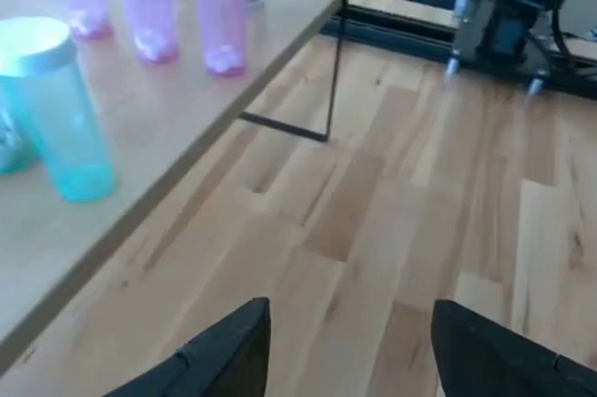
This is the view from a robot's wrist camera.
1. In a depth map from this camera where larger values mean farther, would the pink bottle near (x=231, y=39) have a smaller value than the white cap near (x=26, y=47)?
no
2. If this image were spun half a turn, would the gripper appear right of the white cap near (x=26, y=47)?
no
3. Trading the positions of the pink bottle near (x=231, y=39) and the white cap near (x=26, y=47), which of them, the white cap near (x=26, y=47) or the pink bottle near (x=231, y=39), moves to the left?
the pink bottle
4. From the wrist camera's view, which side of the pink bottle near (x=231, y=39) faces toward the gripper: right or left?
right
